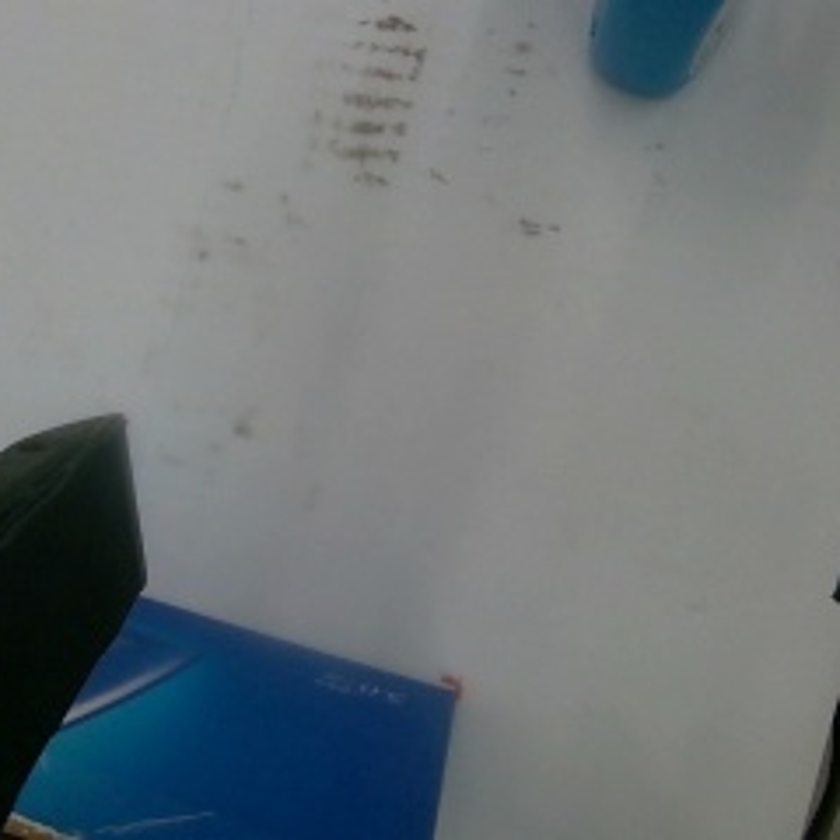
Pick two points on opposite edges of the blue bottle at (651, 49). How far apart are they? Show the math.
Real size ≈ 4.3 cm
Endpoints: (593, 49), (708, 49)
Apparent size = 708 - 593 = 115 px
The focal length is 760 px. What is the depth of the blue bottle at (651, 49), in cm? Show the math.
Depth = focal length * real size / apparent size = 760 * 4.3 / 115 = 28.4 cm
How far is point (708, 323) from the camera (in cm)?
30.1
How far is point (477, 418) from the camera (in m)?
0.31
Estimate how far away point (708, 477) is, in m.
0.30
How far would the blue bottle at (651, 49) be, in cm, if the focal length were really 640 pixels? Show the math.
Depth = focal length * real size / apparent size = 640 * 4.3 / 115 = 23.9 cm
